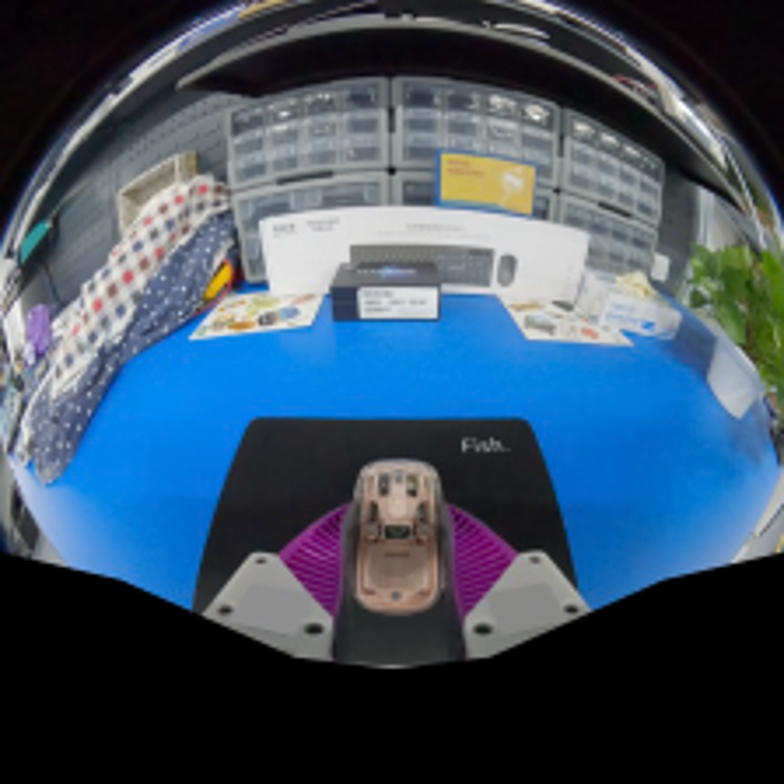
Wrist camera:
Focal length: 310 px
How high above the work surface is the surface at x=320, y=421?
It's 0.0 centimeters up.

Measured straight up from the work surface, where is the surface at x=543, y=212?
It's 15.4 centimeters up.

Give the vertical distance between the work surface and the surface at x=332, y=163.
Its height is 22.5 centimeters.

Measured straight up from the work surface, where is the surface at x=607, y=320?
It's 1.5 centimeters up.

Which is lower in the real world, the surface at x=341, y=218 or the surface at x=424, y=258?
It's the surface at x=424, y=258.

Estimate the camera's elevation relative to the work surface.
It's 20.3 centimeters up.

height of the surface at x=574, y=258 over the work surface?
It's 8.9 centimeters up.

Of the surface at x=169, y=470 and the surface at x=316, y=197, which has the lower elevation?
The surface at x=169, y=470 is lower.

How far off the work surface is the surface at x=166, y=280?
It's 9.7 centimeters up.

